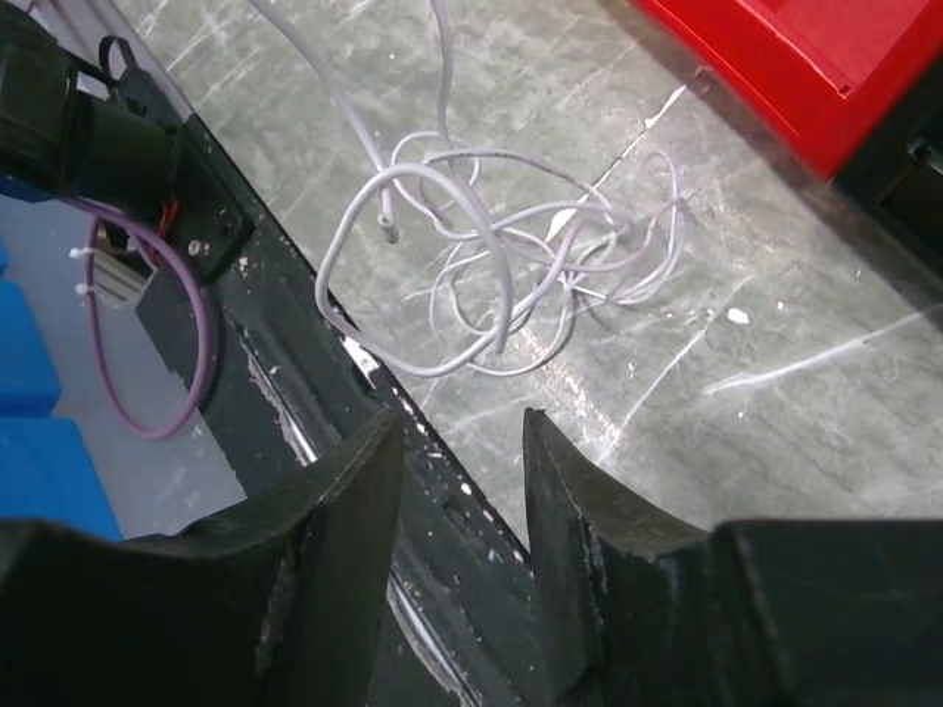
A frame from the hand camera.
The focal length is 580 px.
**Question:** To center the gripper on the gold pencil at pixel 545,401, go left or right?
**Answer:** not in view

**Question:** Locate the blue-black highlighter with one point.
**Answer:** no blue-black highlighter in view

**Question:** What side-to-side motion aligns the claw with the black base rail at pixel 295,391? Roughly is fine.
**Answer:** 0.10 m to the left

